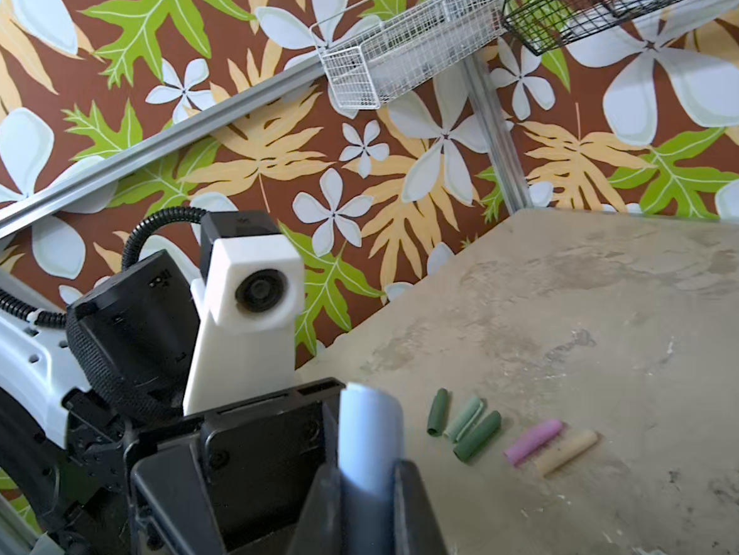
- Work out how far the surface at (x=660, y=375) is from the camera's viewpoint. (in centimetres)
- Approximately 40.8 centimetres
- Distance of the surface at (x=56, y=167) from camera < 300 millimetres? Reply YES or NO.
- NO
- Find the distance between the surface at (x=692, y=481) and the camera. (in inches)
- Approximately 12.8 inches
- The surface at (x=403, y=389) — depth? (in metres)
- Approximately 0.563 metres
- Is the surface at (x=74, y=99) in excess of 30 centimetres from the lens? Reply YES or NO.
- YES
